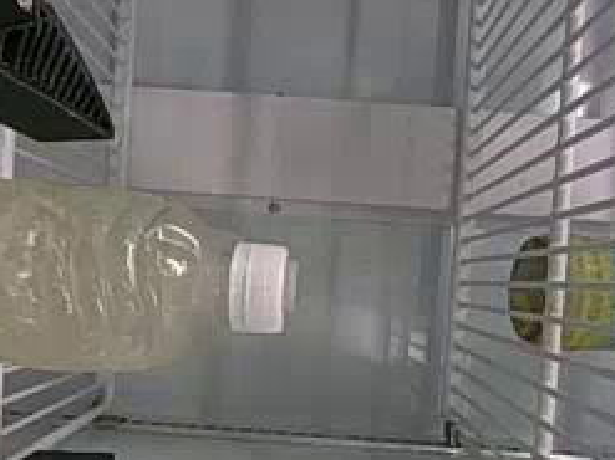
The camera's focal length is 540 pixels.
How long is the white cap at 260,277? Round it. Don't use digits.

One inch.

